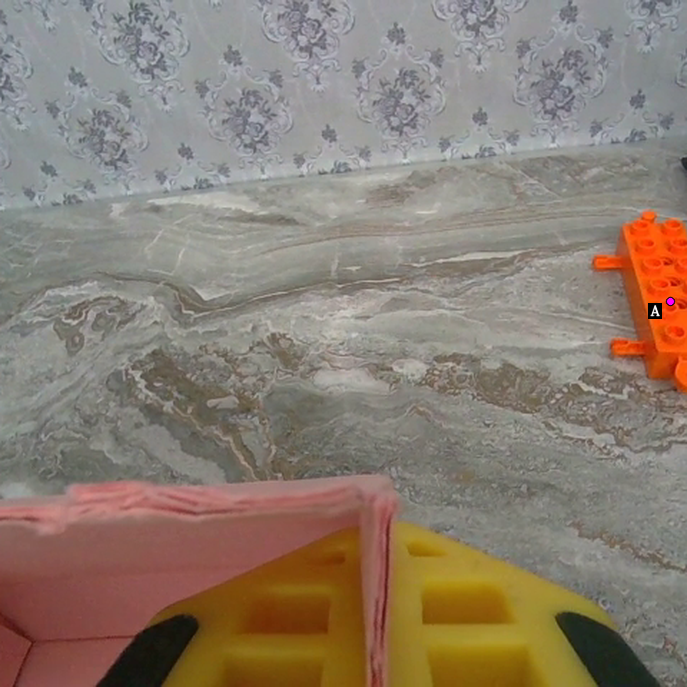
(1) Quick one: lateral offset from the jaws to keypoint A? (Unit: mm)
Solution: Close to 138 millimeters to the right.
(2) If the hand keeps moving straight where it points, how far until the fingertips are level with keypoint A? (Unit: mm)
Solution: 170 millimeters along the approach axis.
